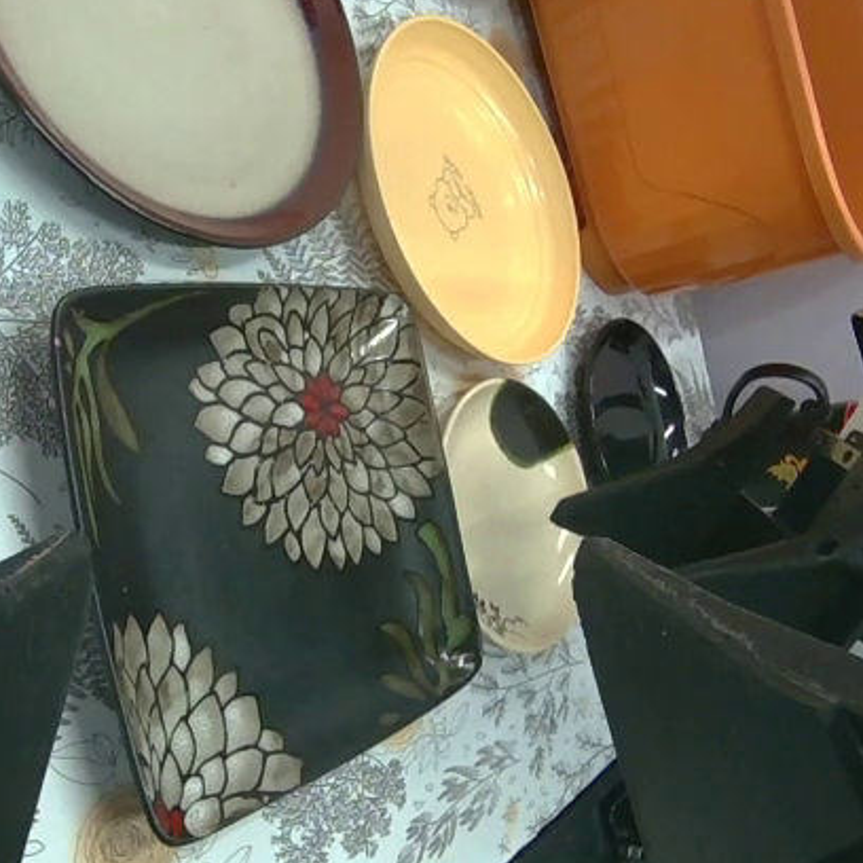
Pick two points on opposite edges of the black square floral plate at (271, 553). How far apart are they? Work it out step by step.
Physical span ≈ 19.6 cm
Opposite edges: (215, 284), (324, 775)
Apparent span = √((324 − 215)² + (775 − 284)²) = 503 px
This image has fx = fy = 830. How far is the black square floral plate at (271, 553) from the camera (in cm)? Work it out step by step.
Distance = focal length × physical span / apparent span = 830 × 19.6 / 503 = 32.3 cm
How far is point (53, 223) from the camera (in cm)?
30.0
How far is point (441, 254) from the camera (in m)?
0.463
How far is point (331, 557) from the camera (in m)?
0.361
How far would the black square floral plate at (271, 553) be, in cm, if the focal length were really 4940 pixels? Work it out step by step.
Distance = focal length × physical span / apparent span = 4940 × 19.6 / 503 = 192.5 cm
